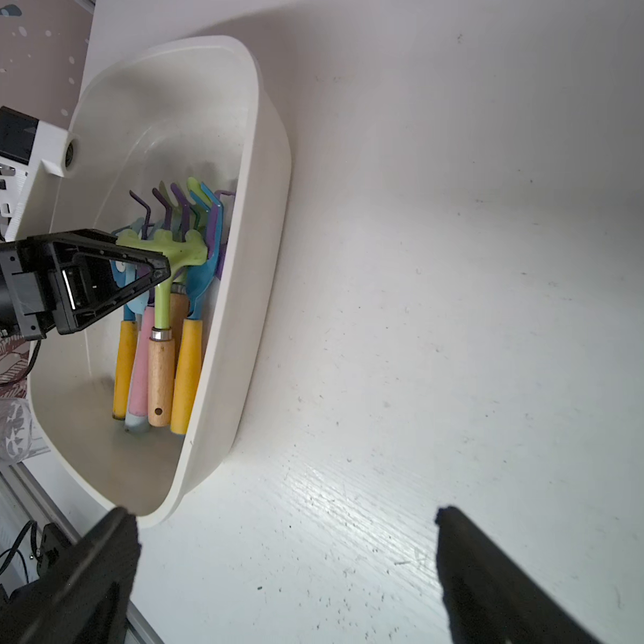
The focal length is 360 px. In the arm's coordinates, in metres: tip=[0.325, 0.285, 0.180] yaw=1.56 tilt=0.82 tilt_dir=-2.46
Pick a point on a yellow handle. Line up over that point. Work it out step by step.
Yellow handle: pixel (188, 372)
Where the gripper would land: (428, 437)
Error right in the picture: about -0.197 m
Error up in the picture: about 0.038 m
Picture right, in the arm's axes = (cos(yaw), sin(yaw)) = (cos(1.56), sin(1.56)) = (0.011, 1.000)
Picture up, in the arm's axes = (-sin(yaw), cos(yaw)) = (-1.000, 0.011)
Move = error right * picture right + error up * picture up = -0.197 * (0.011, 1.000) + 0.038 * (-1.000, 0.011) = (-0.040, -0.197) m
Target = tip + move = (0.325, 0.285) + (-0.040, -0.197) = (0.285, 0.088) m
Length of the move = sqrt((-0.040)^2 + (-0.197)^2) = 0.201 m
Lined up before the move (within 0.02 m)? 0.201 >= 0.02, so no
